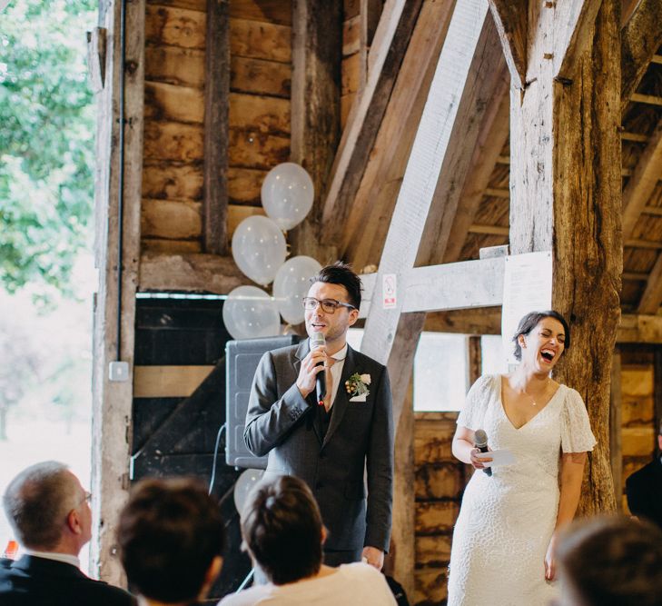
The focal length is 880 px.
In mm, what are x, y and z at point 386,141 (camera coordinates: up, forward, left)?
(947, 5141, -324)

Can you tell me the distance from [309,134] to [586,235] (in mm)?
2588

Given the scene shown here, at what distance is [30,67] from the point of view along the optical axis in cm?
835

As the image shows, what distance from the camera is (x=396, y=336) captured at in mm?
4496

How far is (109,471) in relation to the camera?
5.05 m

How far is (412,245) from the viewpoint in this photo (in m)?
4.40

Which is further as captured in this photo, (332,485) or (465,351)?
(465,351)

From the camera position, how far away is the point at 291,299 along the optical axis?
4879mm

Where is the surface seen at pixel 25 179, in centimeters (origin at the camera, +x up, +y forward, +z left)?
(120, 851, 296)

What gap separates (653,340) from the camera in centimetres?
652

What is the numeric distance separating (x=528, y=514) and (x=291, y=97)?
3.43m

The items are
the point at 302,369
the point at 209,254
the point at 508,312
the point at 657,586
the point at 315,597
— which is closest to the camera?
the point at 657,586

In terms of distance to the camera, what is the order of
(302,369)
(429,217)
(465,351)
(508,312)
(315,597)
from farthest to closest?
(465,351) > (429,217) > (508,312) > (302,369) > (315,597)

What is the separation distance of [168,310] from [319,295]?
251 cm

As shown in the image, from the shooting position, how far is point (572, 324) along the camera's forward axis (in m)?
3.21

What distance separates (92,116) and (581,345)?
6.65 metres

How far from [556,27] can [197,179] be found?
2695mm

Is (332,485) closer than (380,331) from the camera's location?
Yes

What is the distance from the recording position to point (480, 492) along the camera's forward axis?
307 centimetres

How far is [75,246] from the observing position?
9.02 metres

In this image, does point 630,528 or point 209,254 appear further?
point 209,254

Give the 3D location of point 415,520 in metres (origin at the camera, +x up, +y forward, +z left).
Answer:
(-1.47, 5.94, -0.57)

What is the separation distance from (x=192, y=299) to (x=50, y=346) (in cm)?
1256
